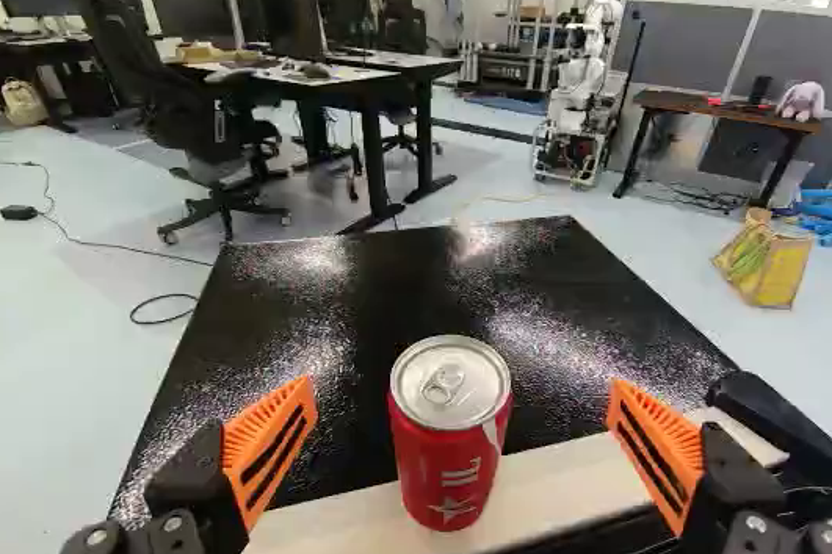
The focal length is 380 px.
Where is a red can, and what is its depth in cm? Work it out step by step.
Pixel: (450, 379)
Opposite edges: (394, 432), (505, 432)
Size in the image = 505 - 394 = 111 px
Actual size: about 5.0 cm
Distance = focal length * actual size / size in the image = 380 * 5.0 / 111 = 17.1 cm
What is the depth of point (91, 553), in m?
0.095
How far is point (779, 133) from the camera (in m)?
2.482
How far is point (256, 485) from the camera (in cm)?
13.1
